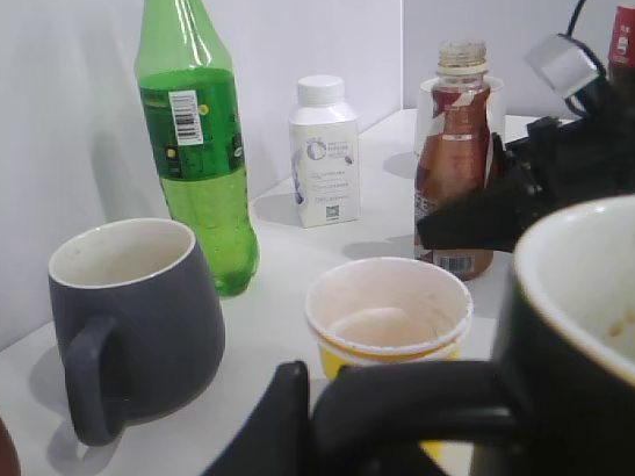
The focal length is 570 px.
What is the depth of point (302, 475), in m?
0.084
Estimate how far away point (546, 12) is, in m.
0.688
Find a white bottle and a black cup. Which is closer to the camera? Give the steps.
White bottle: at (324, 132), depth ≈ 46.1 cm
Black cup: at (569, 417), depth ≈ 7.0 cm
Comparison: 7.0 < 46.1
Closer to the camera: black cup
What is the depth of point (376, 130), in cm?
74.1
